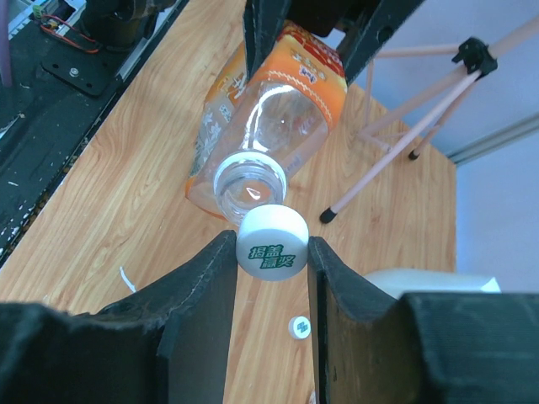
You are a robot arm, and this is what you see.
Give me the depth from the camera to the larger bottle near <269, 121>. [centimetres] Roughly 16.6 cm from the viewpoint.
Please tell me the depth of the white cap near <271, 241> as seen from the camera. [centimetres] 13.3 cm.
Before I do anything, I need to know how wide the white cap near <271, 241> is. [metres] About 0.026 m, judging by the image.
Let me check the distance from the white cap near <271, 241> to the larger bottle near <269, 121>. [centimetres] roughly 6.1 cm
